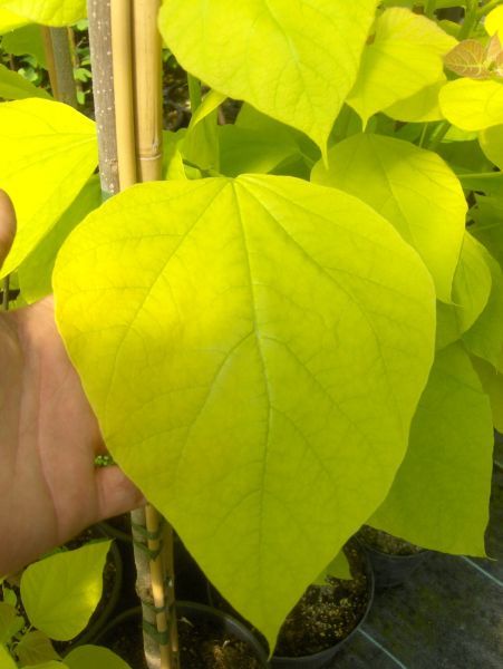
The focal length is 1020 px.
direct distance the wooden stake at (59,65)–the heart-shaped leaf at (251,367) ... 0.376 metres.
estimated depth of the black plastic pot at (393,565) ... 1.160 metres.
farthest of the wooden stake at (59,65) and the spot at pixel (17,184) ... The wooden stake at (59,65).
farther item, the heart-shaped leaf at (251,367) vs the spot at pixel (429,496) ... The spot at pixel (429,496).
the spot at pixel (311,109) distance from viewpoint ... 0.486 metres.
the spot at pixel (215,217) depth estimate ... 0.510 metres.
